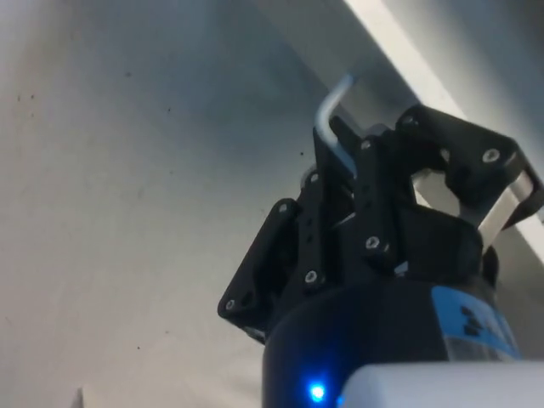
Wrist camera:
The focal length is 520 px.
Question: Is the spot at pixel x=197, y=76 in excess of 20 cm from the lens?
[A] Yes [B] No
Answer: [A] Yes

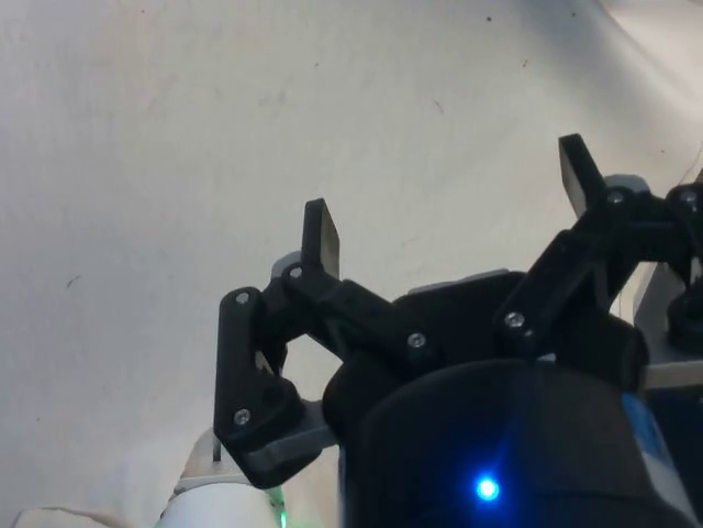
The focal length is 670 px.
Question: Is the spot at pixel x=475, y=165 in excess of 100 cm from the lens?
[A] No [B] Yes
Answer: [A] No

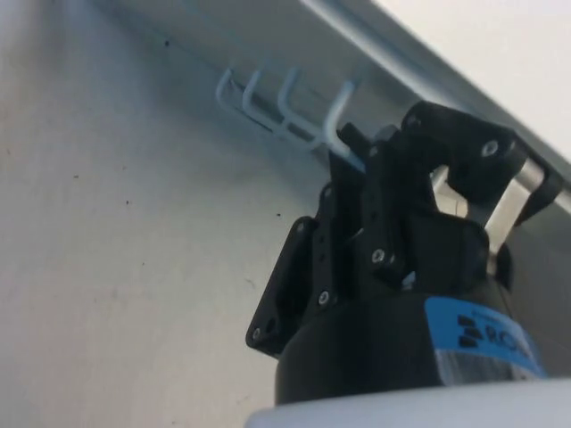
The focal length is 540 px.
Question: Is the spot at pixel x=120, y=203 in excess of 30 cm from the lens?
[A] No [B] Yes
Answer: [B] Yes

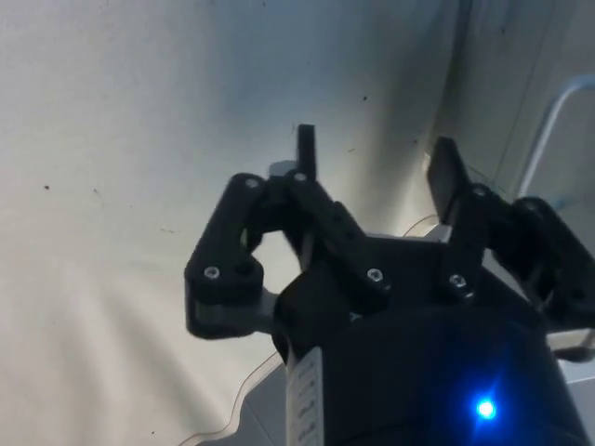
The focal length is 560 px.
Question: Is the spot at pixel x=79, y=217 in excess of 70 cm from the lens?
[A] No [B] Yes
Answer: [A] No

